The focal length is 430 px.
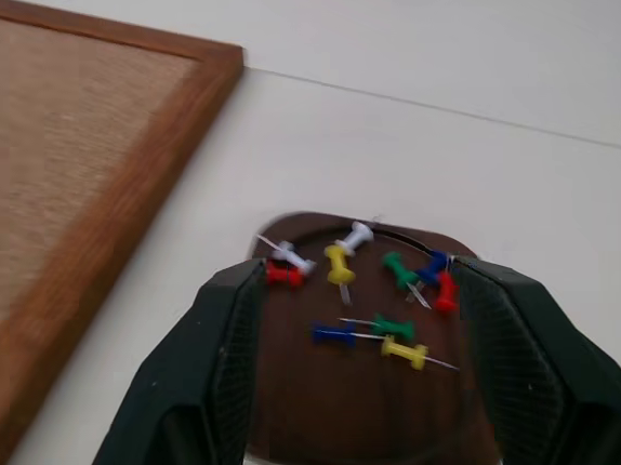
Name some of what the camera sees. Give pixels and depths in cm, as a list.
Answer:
- dark brown tray (332, 407): 13.4 cm

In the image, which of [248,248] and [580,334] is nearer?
[580,334]

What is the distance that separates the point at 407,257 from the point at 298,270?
1.76 inches

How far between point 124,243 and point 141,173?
0.031 m

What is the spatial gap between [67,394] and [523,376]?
12.5cm

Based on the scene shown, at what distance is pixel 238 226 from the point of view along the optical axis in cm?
17.2

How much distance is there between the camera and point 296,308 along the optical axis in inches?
6.00

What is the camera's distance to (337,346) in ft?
0.480

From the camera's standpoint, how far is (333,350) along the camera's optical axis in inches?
5.72

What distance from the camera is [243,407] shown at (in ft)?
0.246

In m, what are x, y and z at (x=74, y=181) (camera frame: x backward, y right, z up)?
(-0.163, -0.091, 0.020)

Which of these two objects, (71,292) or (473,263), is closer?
(473,263)

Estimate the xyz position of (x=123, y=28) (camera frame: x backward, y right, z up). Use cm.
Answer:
(-23.0, -10.1, 11.1)

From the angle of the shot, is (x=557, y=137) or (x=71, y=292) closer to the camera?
(x=71, y=292)

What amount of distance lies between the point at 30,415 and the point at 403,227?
141 millimetres

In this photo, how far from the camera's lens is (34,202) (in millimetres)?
156

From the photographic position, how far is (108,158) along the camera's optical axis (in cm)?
17.2

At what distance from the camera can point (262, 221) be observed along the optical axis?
176mm
